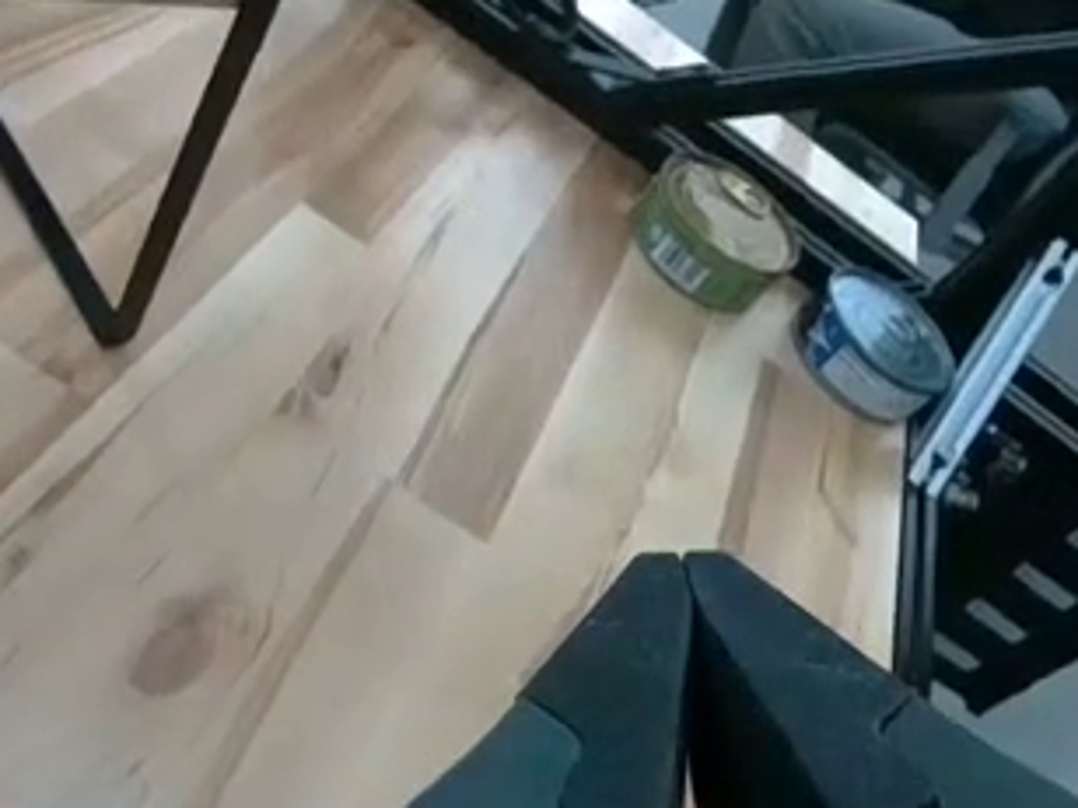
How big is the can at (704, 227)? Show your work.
Physical size ≈ 8.1 cm
Edges: (656, 178), (764, 287)
Apparent size = √((764 - 656)² + (287 - 178)²) = 153 px
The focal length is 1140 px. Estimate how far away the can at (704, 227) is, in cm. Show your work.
Distance from the camera = focal length · physical size / apparent size = 1140 · 8.1 / 153 = 60.4 cm
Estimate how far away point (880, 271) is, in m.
0.69
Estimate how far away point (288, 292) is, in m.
0.43
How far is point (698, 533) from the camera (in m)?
0.47
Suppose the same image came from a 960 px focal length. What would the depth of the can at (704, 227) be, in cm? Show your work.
Distance from the camera = focal length · physical size / apparent size = 960 · 8.1 / 153 = 50.8 cm
